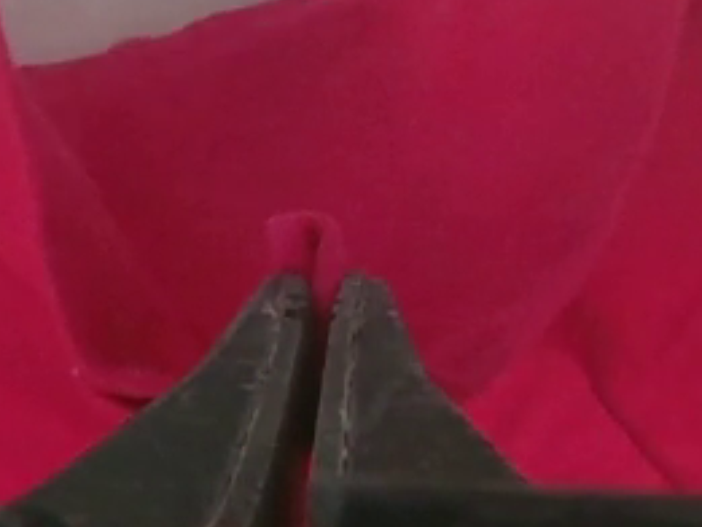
Which has the larger depth value, the spot at pixel [372, 469] or the spot at pixel [238, 116]?
A: the spot at pixel [372, 469]
B: the spot at pixel [238, 116]
Answer: B
The spot at pixel [232, 434] or the spot at pixel [313, 14]: which one is nearer the camera?
A: the spot at pixel [232, 434]
B: the spot at pixel [313, 14]
Answer: A
What depth would a depth sensor at the camera report for the spot at pixel [568, 264]?
A: 738 millimeters
B: 247 millimeters
C: 143 millimeters
D: 427 millimeters
Answer: B
Guess how far the spot at pixel [299, 283] is from the lens.
A: 139 millimeters
B: 64 millimeters
C: 30 millimeters
Answer: A
How distant is the spot at pixel [313, 14] from the spot at pixel [568, 264]?
A: 115 millimeters
B: 79 millimeters
C: 37 millimeters
D: 54 millimeters
Answer: B
What's the distance to the spot at pixel [531, 407] from the camera position?
A: 259 millimeters
B: 552 millimeters
C: 1176 millimeters
Answer: A
how far between the spot at pixel [531, 407] and the spot at pixel [238, 116]
A: 160 millimeters
B: 278 millimeters
C: 92 millimeters
Answer: C
